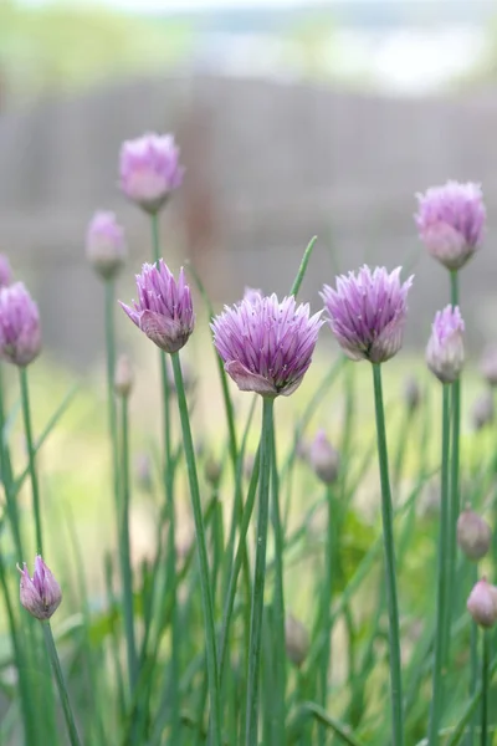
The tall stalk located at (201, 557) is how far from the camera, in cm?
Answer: Roughly 41.3 cm.
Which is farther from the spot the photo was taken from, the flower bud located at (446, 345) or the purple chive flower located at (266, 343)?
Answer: The flower bud.
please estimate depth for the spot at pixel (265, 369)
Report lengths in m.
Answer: Roughly 0.401 m.
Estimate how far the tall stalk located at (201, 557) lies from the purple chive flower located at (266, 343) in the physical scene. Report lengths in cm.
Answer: Roughly 5.9 cm.
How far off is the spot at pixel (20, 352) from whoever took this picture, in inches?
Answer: Roughly 20.6 in.
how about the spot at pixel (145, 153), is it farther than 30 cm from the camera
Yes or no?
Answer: Yes.
